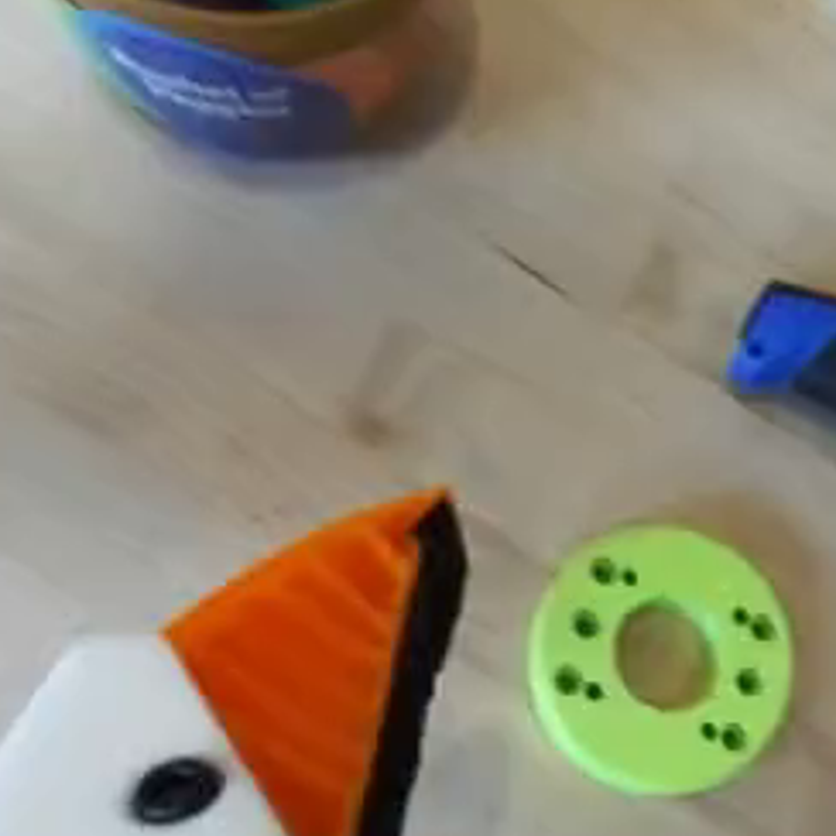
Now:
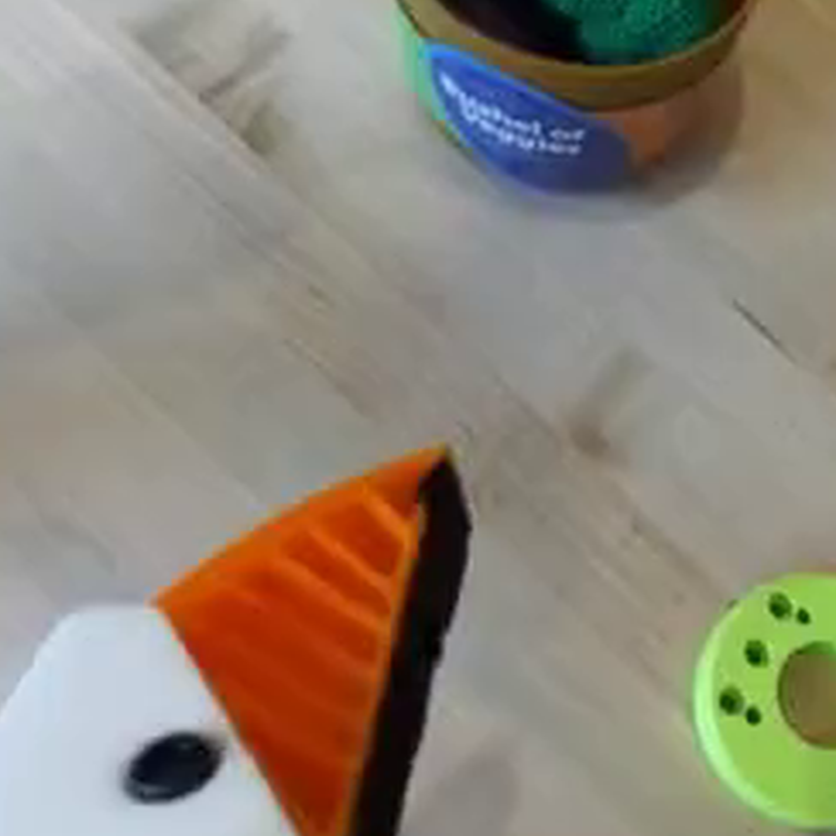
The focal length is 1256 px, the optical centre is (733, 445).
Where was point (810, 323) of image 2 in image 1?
[588, 260]
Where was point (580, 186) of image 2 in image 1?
[302, 149]
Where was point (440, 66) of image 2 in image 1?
[106, 38]
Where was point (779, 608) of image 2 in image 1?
[603, 572]
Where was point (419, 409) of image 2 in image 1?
[171, 425]
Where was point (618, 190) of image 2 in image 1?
[346, 146]
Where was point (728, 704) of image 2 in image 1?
[565, 683]
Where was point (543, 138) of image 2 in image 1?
[243, 103]
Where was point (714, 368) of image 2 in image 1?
[492, 326]
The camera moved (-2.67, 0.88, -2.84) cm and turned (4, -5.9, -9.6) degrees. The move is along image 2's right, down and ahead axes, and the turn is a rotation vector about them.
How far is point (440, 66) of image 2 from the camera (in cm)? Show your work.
Match in image 1: (106, 38)
Lens distortion: small
With the camera's turn undone = (106, 38) rotated by (-4, 5.9, 9.6) degrees = (335, 65)
Parallax in x = 335 - 440 = -105 px
Pixels from centre = 335 - 733 = -398 px
Depth = (focal length × move right - pixels from centre × move ahead) / parallax = (1256 × (-2.67) - (-398) × (-2.84)) / (-105) = (-3353.52 - 1130.32) / (-105) = -4483.84 / (-105) = 42.7 cm
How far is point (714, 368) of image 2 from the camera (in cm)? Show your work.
Match in image 1: (492, 326)
Lens distortion: small
With the camera's turn undone = (492, 326) rotated by (-4, 5.9, 9.6) degrees = (640, 388)
Parallax in x = 640 - 714 = -74 px
Pixels from centre = 640 - 733 = -93 px
Depth = (focal length × move right - pixels from centre × move ahead) / parallax = (1256 × (-2.67) - (-93) × (-2.84)) / (-74) = (-3353.52 - 264.12) / (-74) = -3617.64 / (-74) = 48.9 cm
